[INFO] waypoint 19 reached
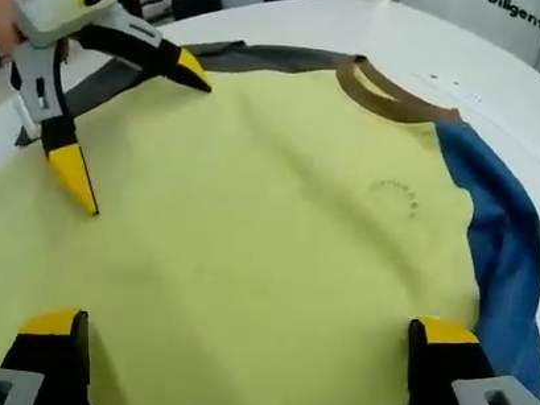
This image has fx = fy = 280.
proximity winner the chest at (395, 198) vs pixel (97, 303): pixel (97, 303)
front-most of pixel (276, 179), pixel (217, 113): pixel (276, 179)
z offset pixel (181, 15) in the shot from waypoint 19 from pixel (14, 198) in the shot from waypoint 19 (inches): 76.0
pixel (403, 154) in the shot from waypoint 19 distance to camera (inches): 7.3
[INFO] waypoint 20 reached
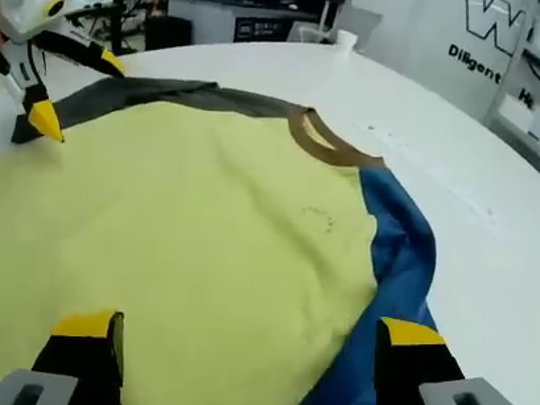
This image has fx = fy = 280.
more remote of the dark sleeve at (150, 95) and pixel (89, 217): dark sleeve at (150, 95)
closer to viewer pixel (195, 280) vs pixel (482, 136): pixel (195, 280)
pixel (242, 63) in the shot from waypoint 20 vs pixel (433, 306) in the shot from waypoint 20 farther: pixel (242, 63) in the shot from waypoint 20
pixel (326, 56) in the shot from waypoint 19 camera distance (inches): 10.9
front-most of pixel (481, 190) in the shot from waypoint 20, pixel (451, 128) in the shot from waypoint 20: pixel (481, 190) in the shot from waypoint 20
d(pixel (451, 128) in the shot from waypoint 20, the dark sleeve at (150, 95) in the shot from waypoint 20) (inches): 25.3
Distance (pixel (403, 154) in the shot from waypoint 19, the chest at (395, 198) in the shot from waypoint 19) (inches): 1.8
